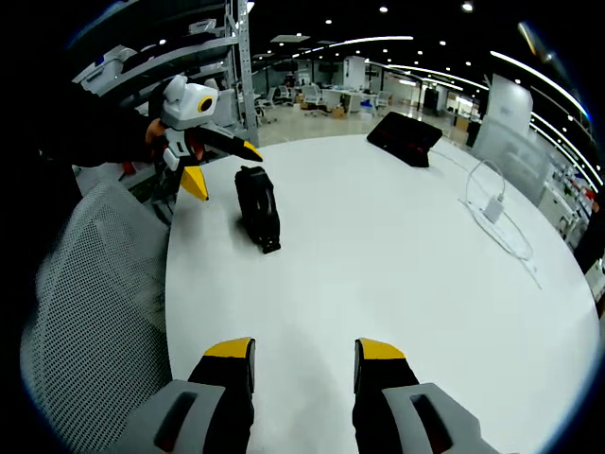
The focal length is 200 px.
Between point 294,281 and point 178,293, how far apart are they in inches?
5.75

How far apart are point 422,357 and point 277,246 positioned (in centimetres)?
21.7

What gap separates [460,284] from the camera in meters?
0.197

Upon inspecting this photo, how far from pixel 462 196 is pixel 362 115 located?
4.245 meters

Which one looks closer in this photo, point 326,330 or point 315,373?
point 315,373

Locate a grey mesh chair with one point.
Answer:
(95, 313)

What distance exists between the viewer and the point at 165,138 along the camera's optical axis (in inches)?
8.08

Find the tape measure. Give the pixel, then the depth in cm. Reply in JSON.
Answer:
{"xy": [257, 209], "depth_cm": 25.3}

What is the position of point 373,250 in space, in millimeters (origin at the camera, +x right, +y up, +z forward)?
(89, -13, 244)

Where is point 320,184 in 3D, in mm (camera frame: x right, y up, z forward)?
(31, 100, 356)

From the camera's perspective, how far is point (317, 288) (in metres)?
0.210

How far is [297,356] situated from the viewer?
0.527 feet

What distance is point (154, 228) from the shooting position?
284mm

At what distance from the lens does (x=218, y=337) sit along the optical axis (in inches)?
6.77

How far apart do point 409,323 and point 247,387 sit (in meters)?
0.175

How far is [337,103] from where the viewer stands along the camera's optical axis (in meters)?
3.509

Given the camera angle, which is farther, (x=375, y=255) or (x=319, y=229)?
(x=319, y=229)

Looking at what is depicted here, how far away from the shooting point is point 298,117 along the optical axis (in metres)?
3.428
